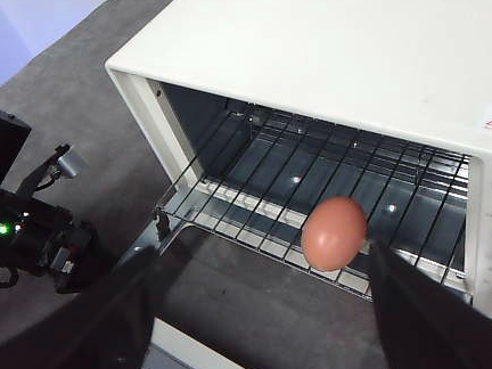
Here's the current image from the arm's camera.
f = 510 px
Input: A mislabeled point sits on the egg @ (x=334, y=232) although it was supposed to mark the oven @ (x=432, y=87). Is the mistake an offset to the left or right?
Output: left
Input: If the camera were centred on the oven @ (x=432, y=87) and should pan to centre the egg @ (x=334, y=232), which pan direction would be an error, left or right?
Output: right
